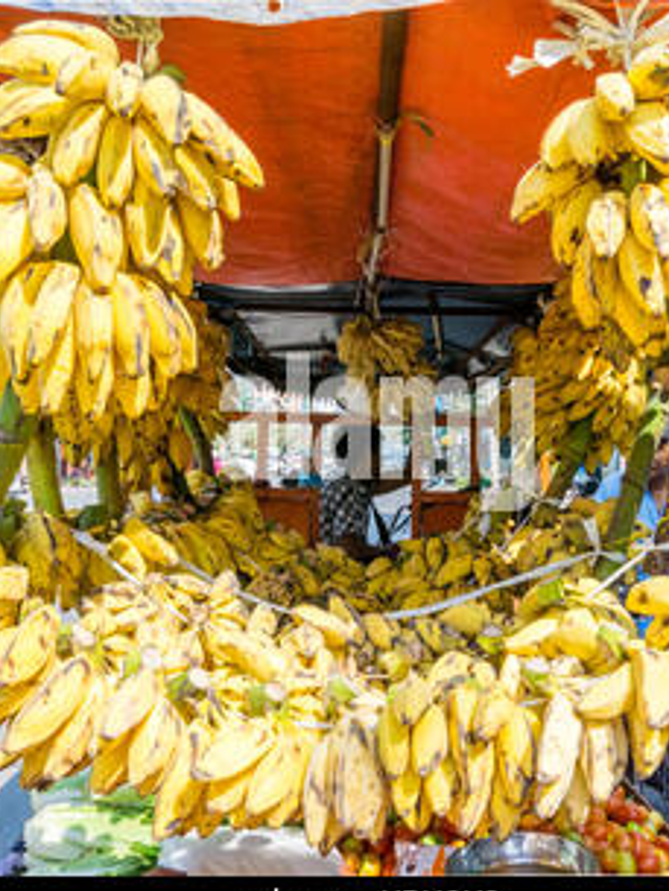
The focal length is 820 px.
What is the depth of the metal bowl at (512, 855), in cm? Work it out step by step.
Endpoints: (447, 860), (596, 860)
True size ≈ 30.1 cm
Apparent size = 596 − 447 = 149 px
Distance from the camera = focal length × true size ÷ apparent size = 820 × 30.1 ÷ 149 = 165.7 cm
